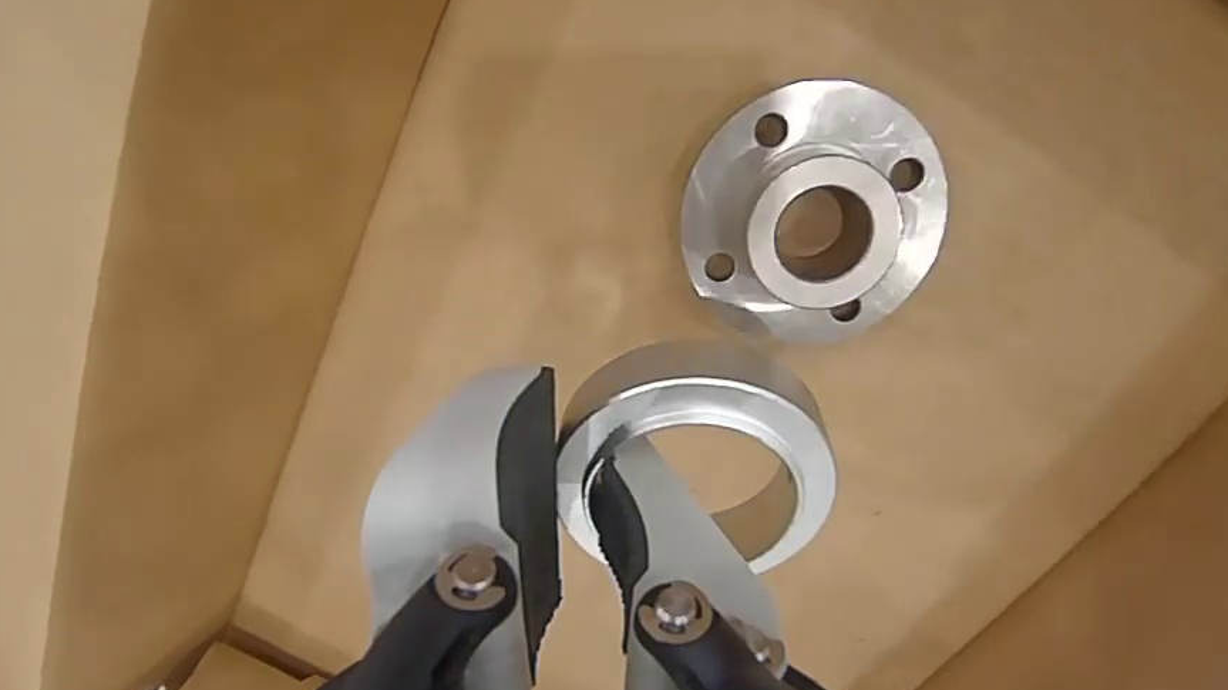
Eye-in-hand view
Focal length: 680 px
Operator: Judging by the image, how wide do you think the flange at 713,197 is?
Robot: ~5.5 cm.
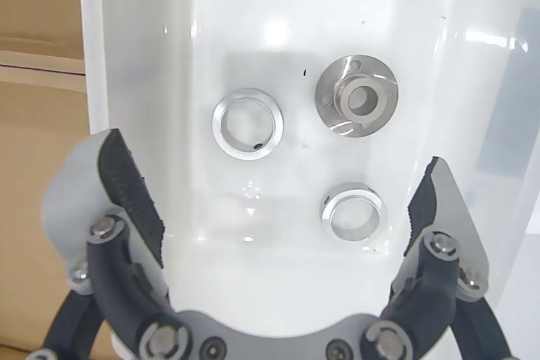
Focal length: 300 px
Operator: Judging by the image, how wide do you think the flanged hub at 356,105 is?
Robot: ~5.4 cm.
